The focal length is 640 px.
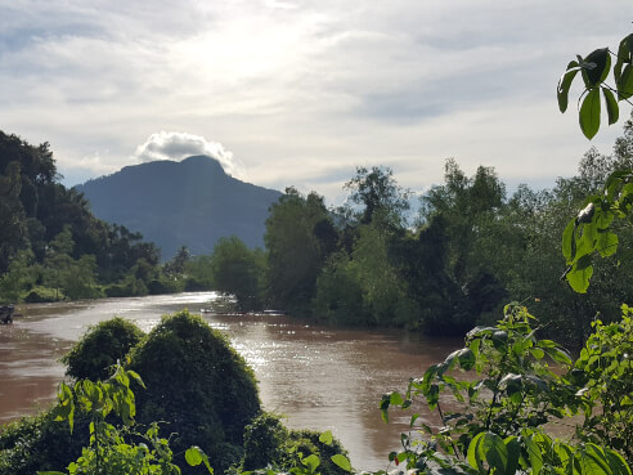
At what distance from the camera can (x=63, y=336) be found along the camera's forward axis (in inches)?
1289

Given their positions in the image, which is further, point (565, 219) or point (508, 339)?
point (565, 219)

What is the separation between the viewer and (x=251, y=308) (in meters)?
55.0

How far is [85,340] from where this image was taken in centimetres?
968

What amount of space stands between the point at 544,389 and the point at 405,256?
35.4m

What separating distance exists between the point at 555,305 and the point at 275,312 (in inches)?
1093

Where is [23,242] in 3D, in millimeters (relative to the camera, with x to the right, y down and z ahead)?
(-33270, 584, 70640)

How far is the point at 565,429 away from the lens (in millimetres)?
11099

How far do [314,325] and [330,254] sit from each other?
410 inches

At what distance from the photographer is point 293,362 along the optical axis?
26.0 meters

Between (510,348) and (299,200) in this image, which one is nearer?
(510,348)

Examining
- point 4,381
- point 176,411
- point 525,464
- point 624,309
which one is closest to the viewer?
point 525,464

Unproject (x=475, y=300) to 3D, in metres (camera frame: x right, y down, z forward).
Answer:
(8.71, 3.49, 35.98)

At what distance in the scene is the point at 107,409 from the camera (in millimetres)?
2734

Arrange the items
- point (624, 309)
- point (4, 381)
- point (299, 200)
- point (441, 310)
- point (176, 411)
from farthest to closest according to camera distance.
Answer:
point (299, 200) > point (441, 310) > point (4, 381) > point (176, 411) > point (624, 309)

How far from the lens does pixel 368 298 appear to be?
3986 centimetres

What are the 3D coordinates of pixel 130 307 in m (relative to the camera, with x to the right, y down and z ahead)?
(-16.59, 6.20, 55.98)

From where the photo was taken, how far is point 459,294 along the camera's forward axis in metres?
36.5

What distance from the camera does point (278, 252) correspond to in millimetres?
53019

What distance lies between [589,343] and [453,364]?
20.7 inches

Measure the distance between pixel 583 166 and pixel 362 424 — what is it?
2498cm

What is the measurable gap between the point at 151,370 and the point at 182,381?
0.47 m

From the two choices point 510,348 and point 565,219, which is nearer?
point 510,348
